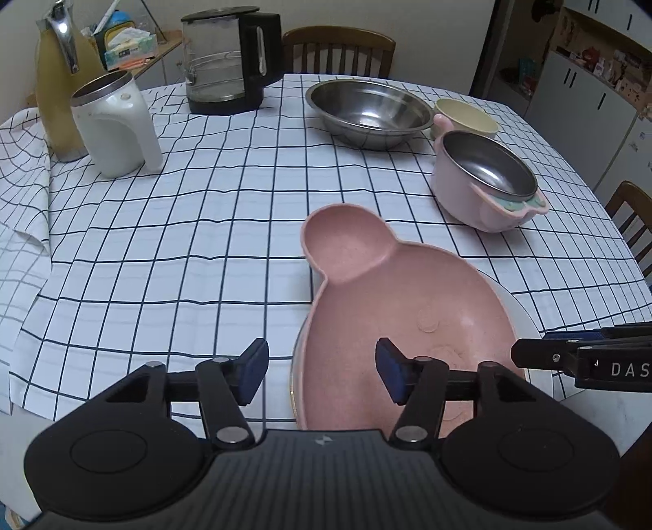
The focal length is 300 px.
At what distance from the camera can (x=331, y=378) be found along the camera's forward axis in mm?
163

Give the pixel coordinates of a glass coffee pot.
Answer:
(228, 61)

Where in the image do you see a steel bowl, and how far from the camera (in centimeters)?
(368, 109), 45.3 centimeters

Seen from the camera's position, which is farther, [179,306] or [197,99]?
[197,99]

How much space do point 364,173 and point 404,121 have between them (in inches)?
6.22

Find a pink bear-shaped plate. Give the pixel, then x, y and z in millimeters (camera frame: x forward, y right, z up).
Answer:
[407,301], at (212, 62, -21)

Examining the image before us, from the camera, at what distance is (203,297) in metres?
0.246

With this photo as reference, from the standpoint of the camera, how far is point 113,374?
0.196 metres

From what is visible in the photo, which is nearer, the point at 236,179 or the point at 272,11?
the point at 236,179

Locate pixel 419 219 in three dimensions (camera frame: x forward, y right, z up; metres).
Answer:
(0.322, 0.109, 0.058)

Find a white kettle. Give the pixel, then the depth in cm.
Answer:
(116, 126), 27.1 cm

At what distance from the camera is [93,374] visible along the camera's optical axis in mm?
192

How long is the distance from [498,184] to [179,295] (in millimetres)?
384

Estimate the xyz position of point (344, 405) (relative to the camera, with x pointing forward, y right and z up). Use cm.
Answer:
(15.9, 1.3, -7.4)

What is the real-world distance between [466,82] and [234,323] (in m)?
1.519

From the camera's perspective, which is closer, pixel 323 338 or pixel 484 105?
pixel 323 338

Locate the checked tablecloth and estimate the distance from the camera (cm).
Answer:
(183, 253), 27.1 cm

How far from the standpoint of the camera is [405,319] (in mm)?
208

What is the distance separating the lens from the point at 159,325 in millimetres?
227

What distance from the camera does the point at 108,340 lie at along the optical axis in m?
0.212

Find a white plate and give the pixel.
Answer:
(518, 309)

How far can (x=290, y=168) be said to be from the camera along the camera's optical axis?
358 millimetres

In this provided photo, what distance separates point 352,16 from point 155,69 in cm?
77.4
